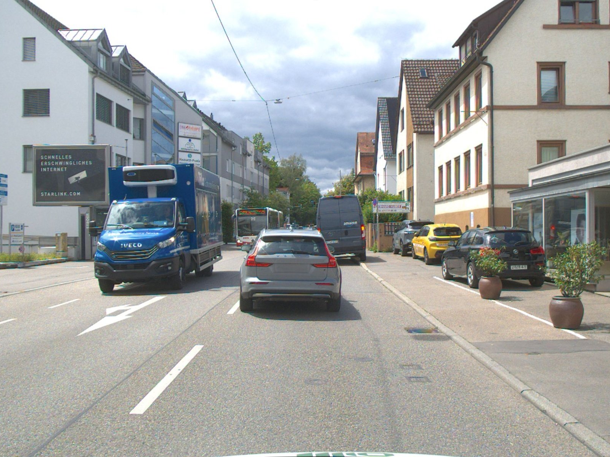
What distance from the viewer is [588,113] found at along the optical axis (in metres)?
23.3

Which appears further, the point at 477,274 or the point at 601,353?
the point at 477,274

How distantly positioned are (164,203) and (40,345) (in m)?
8.29

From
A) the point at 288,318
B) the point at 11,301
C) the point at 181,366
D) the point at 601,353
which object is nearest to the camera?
the point at 181,366

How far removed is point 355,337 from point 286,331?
3.81ft

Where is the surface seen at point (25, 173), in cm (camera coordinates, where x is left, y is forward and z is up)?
(1681, 3723, 314)

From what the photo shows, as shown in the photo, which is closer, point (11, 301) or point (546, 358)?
point (546, 358)

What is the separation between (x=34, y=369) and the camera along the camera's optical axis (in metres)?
6.70

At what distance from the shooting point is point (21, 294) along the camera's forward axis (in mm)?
15402

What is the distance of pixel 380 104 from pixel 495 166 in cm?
3724

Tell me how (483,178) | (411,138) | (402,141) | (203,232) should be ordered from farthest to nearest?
(402,141), (411,138), (483,178), (203,232)

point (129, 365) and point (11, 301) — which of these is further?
point (11, 301)

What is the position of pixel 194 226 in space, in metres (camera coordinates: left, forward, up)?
(2.82, 15.76, 0.04)

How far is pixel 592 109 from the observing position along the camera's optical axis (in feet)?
76.4

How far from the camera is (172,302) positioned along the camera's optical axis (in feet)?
41.0

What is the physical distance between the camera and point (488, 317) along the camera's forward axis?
1032 cm

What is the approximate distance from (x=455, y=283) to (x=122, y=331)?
9610 millimetres

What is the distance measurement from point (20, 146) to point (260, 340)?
33.9m

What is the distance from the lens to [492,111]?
23.3 meters

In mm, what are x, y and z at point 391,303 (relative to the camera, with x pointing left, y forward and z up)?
(-1813, 12918, -1507)

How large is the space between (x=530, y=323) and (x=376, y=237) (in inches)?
1168

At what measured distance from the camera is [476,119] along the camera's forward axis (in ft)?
82.7

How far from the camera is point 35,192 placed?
99.3 ft
